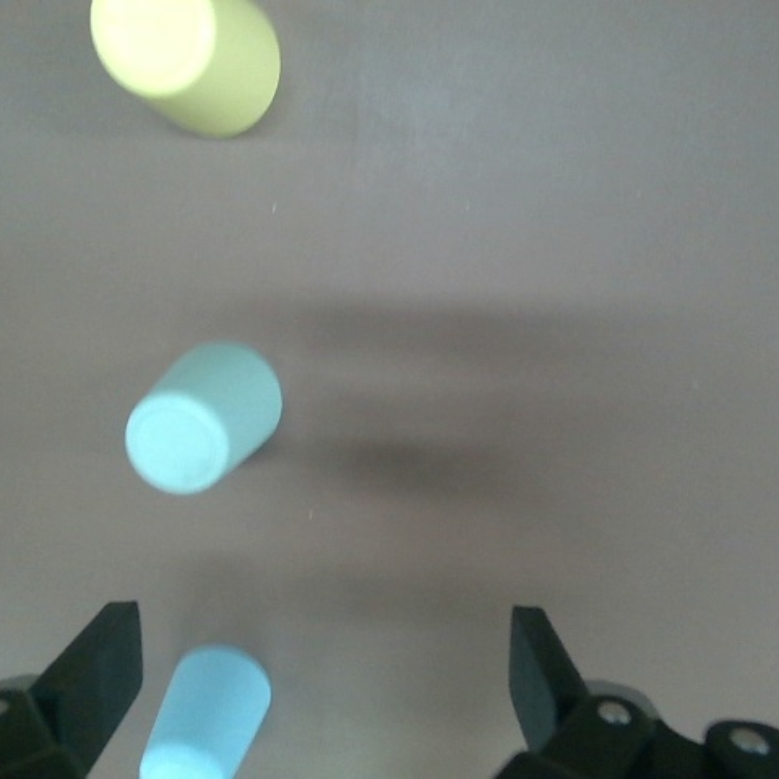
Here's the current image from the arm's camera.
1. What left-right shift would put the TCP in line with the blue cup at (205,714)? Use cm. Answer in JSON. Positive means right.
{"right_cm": -9.8}
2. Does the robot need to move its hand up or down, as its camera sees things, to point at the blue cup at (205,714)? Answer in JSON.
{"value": "down"}
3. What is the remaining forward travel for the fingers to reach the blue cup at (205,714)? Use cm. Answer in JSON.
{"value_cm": 22.8}
